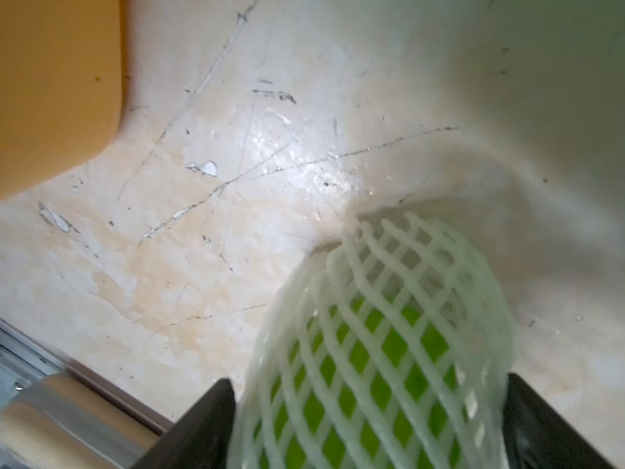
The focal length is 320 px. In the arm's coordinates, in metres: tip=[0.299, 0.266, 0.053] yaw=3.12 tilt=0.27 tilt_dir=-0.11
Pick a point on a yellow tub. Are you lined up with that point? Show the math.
Yellow tub: at (12, 74)
Going straight down, the gripper lands at: (392, 299)
Error right in the image: about -0.094 m
Error up in the image: about 0.082 m
Image right, in the arm's axes = (cos(yaw), sin(yaw)) = (cos(3.12), sin(3.12)) = (-1.000, 0.022)
Image up, in the arm's axes = (-sin(yaw), cos(yaw)) = (-0.022, -1.000)
Move = error right * image right + error up * image up = -0.094 * (-1.000, 0.022) + 0.082 * (-0.022, -1.000) = (0.092, -0.084) m
Target = tip + move = (0.299, 0.266) + (0.092, -0.084) = (0.391, 0.182) m
Distance to move = sqrt(0.092^2 + (-0.084)^2) = 0.125 m
Lined up (within 0.02 m)? 0.125 >= 0.02, so no
